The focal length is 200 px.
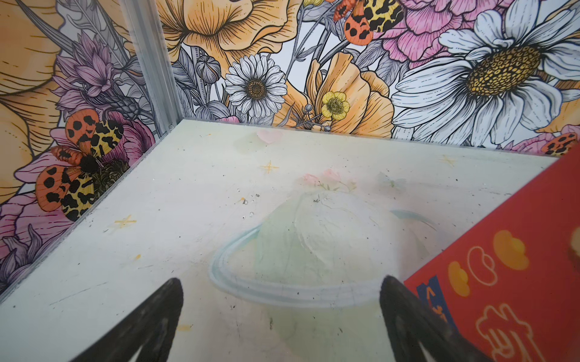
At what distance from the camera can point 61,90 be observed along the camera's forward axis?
0.25m

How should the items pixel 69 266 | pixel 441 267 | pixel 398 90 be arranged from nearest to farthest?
pixel 441 267
pixel 69 266
pixel 398 90

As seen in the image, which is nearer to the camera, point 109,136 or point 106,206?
point 106,206

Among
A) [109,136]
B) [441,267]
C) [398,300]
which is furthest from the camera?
[109,136]

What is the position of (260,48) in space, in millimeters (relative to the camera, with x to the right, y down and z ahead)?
(-41, -220, 380)

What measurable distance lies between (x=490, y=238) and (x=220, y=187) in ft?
0.90

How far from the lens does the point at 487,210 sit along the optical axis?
0.936ft

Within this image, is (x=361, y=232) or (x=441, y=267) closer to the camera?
(x=441, y=267)

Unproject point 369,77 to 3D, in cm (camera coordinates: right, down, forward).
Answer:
(16.7, -17.3, 38.9)

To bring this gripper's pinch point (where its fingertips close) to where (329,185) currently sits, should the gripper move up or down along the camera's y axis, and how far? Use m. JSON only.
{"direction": "up", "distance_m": 0.036}

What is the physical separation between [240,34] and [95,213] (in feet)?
1.12

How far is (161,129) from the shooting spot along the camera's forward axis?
1.476ft

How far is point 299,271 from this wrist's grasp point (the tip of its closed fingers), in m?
0.12

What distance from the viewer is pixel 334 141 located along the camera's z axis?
1.313 ft

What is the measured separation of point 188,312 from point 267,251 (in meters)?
0.09

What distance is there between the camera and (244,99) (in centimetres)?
44.0

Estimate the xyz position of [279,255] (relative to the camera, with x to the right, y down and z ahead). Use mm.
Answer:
(-3, 81, 218)

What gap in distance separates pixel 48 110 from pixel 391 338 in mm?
387

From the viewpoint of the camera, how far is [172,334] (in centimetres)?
8.6

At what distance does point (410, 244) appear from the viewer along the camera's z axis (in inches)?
9.37

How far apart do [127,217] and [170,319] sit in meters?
0.21

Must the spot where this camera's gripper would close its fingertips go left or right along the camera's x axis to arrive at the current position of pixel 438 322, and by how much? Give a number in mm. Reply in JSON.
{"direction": "right", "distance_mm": 51}

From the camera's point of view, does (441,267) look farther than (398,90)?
No

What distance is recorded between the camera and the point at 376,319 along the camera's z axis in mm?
180

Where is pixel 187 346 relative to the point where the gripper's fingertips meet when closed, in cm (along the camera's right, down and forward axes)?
(-7.3, 7.5, 6.4)

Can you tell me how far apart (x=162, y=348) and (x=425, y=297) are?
19.1 cm

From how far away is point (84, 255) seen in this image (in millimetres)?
206
